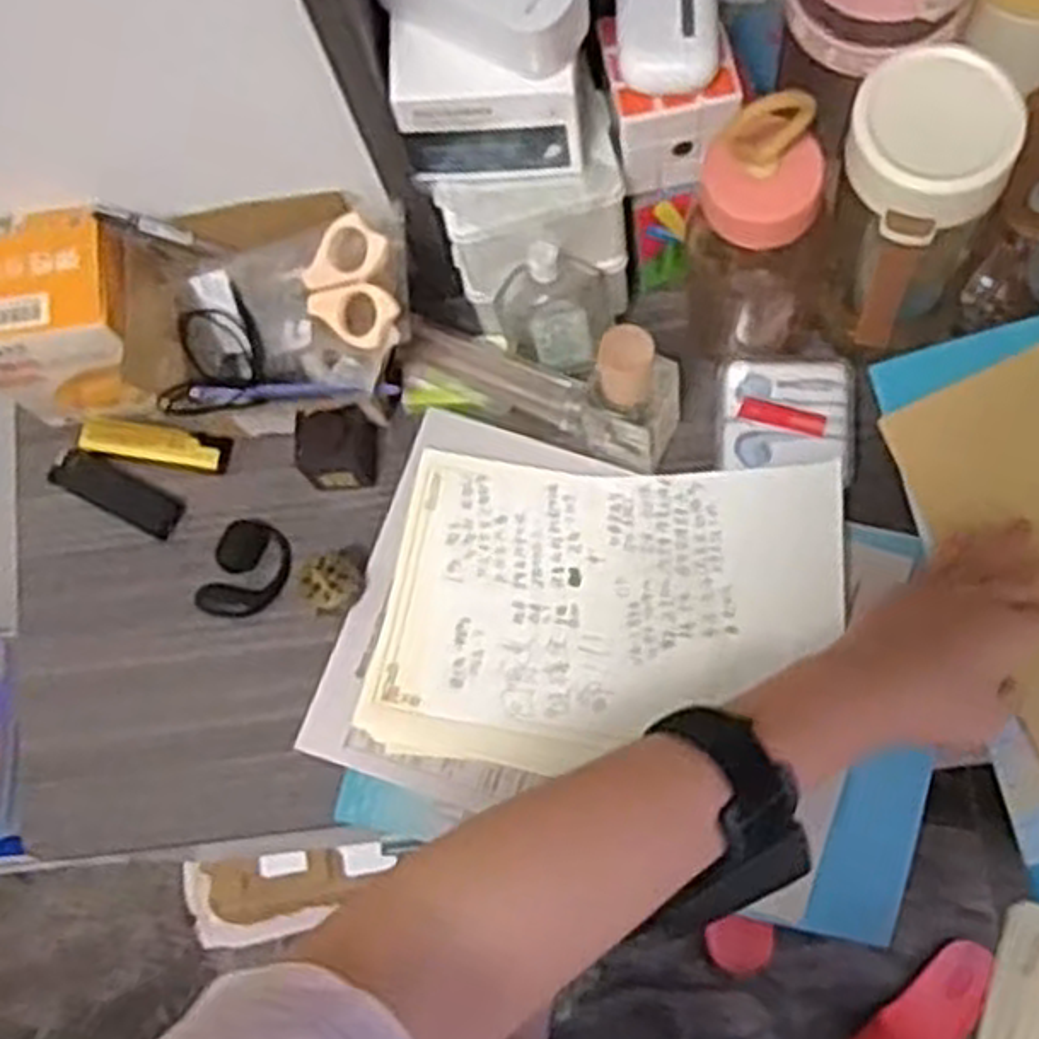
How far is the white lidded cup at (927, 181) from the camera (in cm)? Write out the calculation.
Opposite edges: (989, 60), (844, 345)
Real size ≈ 14.7 cm
Size in the image = sqrt((989 - 844)^2 + (345 - 60)^2) = 320 px
Focal length ≈ 1190 px
Distance from the camera = focal length * real size / size in the image = 1190 * 14.7 / 320 = 54.7 cm
